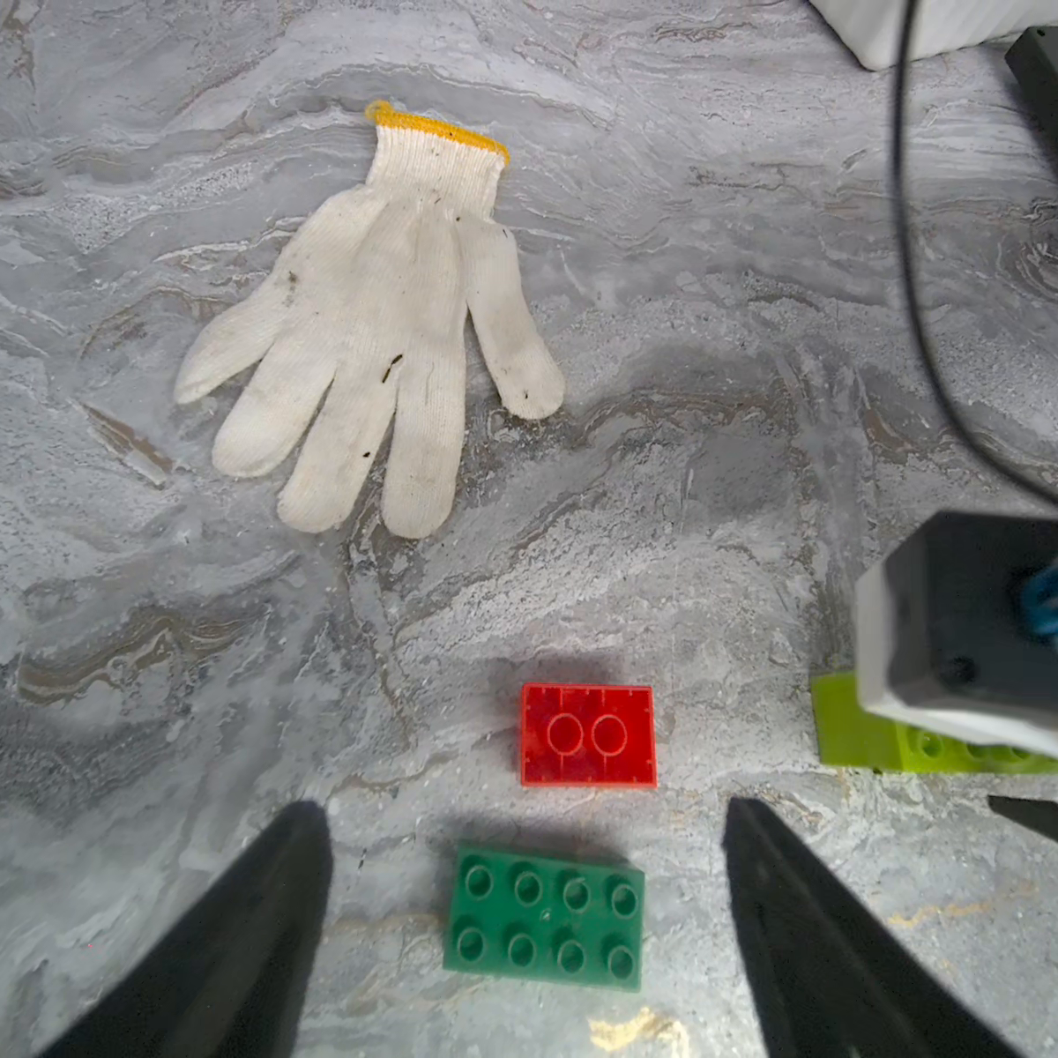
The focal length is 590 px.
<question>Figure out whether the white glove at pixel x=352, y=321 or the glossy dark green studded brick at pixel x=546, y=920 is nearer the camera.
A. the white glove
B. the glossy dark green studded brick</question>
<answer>B</answer>
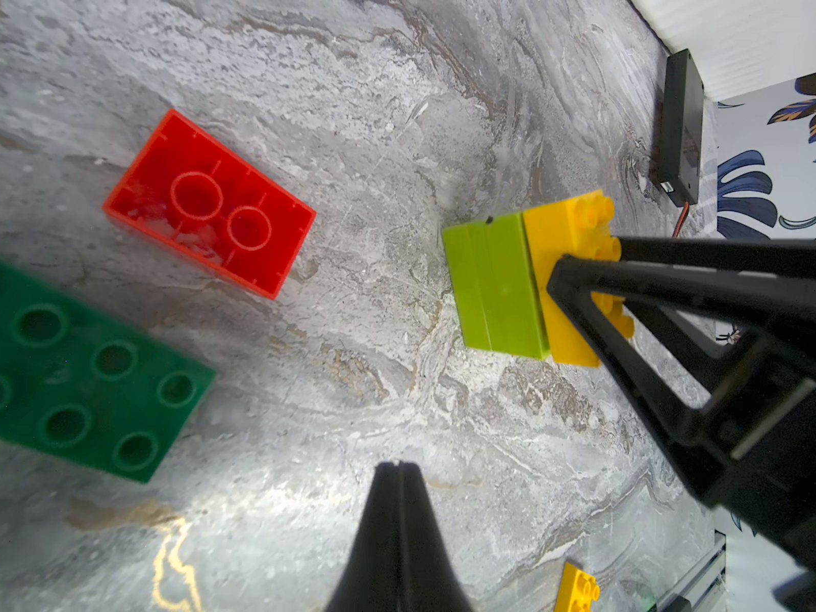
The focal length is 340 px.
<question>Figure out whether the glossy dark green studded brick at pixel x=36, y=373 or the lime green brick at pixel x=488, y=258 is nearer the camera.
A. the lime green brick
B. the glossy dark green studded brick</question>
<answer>B</answer>
